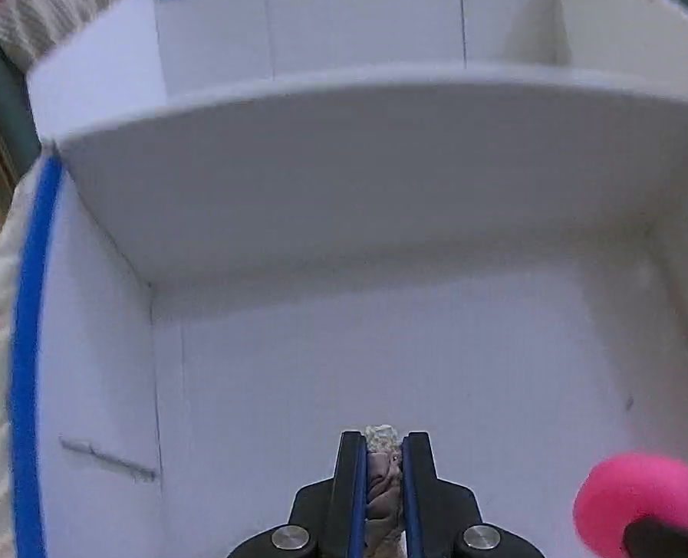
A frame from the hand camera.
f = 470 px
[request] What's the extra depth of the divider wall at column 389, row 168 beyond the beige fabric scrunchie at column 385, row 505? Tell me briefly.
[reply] About 104 mm.
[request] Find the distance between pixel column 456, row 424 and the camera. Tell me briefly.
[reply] About 224 mm.
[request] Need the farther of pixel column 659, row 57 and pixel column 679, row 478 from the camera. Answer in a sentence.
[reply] That would be pixel column 659, row 57.
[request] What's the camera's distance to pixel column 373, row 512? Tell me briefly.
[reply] Roughly 103 mm.
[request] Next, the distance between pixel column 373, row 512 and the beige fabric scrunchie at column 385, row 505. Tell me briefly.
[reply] Straight line: 3 mm.
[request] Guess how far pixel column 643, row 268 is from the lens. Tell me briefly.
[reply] 265 mm.
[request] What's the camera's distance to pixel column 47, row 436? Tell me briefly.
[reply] Approximately 122 mm.
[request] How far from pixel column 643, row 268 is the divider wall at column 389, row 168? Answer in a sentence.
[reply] That's roughly 188 mm.
